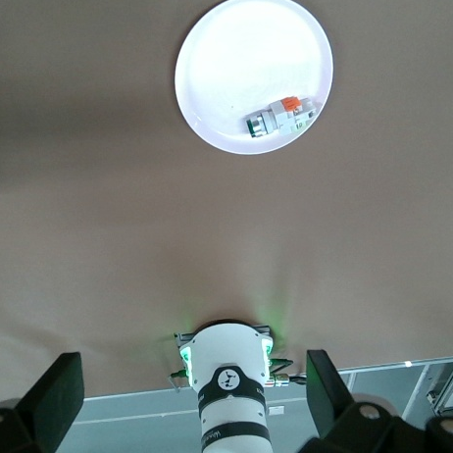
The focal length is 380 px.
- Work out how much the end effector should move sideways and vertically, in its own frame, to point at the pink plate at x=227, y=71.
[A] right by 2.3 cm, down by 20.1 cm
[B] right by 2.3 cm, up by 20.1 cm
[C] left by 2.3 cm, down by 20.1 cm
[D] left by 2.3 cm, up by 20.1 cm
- B
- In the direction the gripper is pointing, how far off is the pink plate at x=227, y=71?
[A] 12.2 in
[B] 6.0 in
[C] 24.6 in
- A
